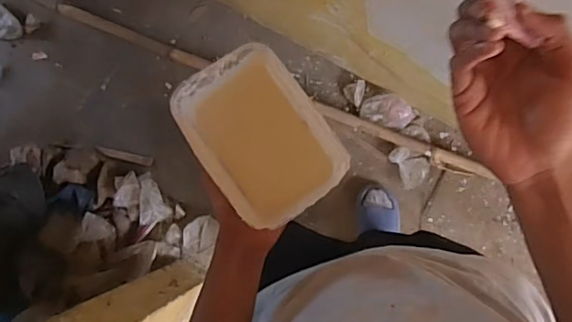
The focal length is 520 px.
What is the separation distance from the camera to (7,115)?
1591 millimetres

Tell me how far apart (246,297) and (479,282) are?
0.735ft

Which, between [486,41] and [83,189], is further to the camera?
[83,189]

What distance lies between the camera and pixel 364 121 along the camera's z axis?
4.737ft

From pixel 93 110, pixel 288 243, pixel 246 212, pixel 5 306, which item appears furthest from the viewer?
pixel 93 110

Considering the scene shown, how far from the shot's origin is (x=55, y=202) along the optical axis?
4.800 feet

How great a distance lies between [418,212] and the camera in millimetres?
1446

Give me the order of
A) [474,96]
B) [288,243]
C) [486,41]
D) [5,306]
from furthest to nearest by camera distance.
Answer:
[5,306] → [288,243] → [474,96] → [486,41]

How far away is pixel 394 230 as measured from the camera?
4.632ft

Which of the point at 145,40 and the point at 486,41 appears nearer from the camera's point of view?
the point at 486,41

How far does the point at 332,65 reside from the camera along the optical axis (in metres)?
1.46

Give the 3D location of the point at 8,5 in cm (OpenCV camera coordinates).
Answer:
(-83.1, -46.5, 156.2)

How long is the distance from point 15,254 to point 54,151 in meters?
0.33

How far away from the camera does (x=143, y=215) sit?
147.2cm

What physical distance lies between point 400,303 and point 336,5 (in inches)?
25.53

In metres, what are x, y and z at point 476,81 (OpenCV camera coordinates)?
(0.135, -0.056, 0.370)

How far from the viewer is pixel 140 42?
1.55 meters

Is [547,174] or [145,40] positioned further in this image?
[145,40]

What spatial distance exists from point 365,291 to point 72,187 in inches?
47.92

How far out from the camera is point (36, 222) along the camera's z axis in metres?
1.34

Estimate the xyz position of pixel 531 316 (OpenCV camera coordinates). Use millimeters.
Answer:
(236, 150, 502)

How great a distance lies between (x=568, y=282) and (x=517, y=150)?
0.11 m

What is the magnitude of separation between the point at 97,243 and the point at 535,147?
4.263 feet
